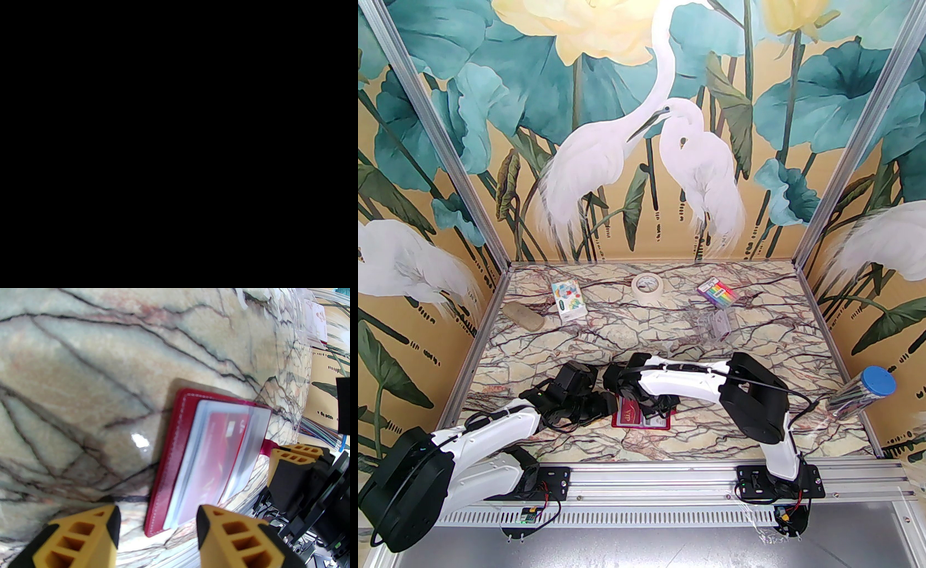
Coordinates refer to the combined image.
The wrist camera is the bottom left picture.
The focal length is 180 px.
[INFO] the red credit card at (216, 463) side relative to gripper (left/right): right
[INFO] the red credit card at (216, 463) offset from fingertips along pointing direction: 1.4 inches
